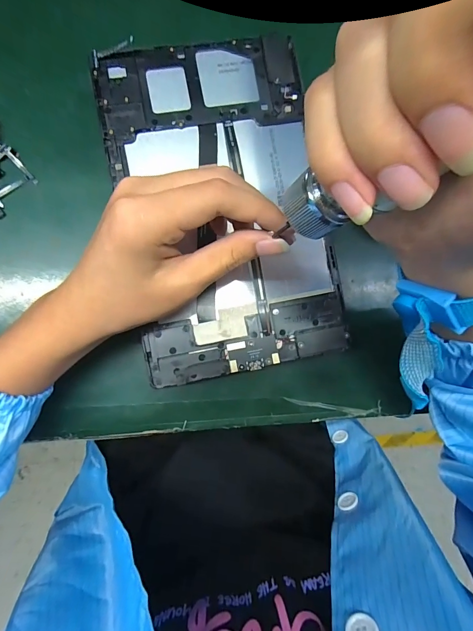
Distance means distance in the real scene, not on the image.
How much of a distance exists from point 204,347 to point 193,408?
0.185 ft

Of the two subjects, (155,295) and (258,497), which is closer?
(155,295)

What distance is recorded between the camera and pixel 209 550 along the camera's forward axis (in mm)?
299

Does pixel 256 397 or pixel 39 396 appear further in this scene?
pixel 256 397

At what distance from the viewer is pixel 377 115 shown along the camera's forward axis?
0.274 ft

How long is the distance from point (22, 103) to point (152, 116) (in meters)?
0.111

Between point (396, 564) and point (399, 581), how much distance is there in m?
0.011

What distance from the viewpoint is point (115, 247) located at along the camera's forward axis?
0.493ft

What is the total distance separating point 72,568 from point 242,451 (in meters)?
0.169

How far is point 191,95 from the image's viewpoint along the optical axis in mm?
236

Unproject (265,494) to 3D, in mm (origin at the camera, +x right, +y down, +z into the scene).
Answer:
(29, 180, 326)

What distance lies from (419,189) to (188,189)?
9.3 centimetres

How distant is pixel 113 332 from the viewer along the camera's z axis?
184mm

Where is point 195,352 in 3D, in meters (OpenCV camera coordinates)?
(-0.029, 0.027, 0.231)

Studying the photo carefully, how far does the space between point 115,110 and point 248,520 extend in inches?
14.20

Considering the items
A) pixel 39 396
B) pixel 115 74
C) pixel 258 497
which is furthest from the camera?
pixel 258 497

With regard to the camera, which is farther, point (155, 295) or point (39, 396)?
point (39, 396)

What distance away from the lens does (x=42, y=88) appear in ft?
0.859

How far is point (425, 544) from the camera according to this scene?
9.20 inches

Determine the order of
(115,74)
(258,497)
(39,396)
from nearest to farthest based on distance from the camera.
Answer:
(39,396) → (115,74) → (258,497)

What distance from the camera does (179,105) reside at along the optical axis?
0.772ft

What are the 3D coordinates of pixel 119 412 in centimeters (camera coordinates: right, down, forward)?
(-9.1, 7.5, 25.2)

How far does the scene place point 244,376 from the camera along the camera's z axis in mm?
260
